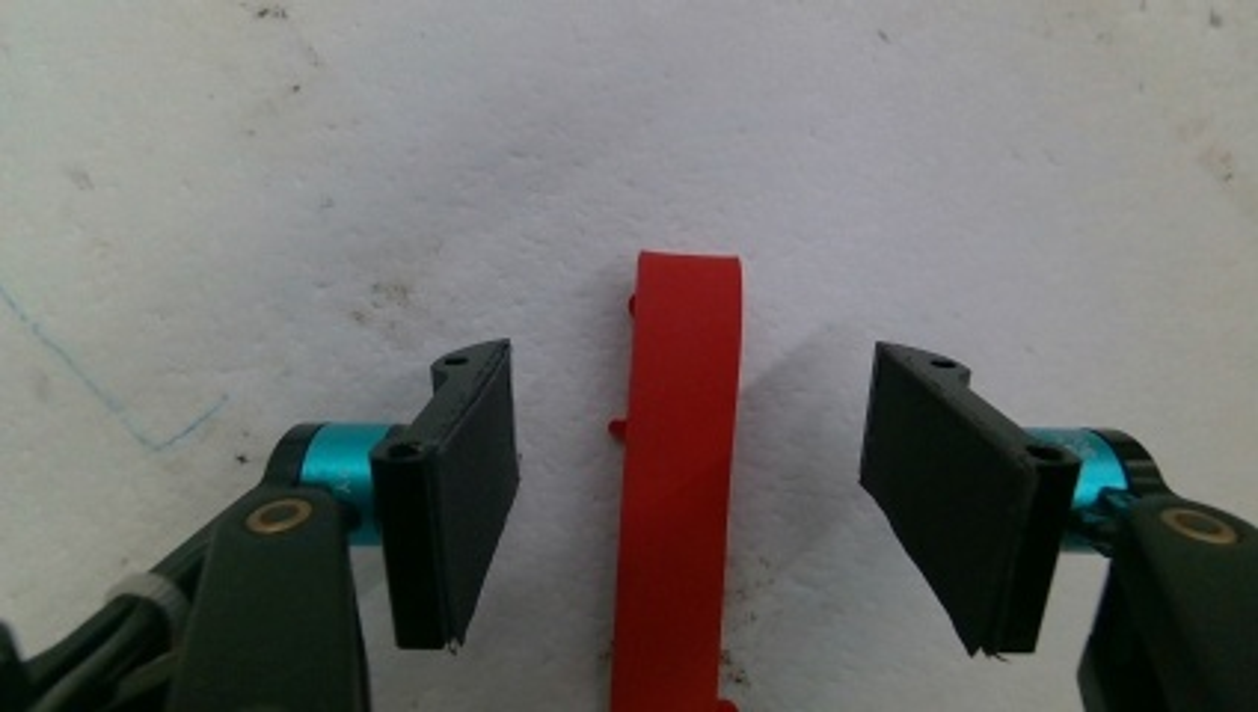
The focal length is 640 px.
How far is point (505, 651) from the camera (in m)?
0.10
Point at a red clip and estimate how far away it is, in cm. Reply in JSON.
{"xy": [680, 476], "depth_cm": 9.8}
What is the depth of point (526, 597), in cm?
10.2
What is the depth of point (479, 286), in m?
0.11
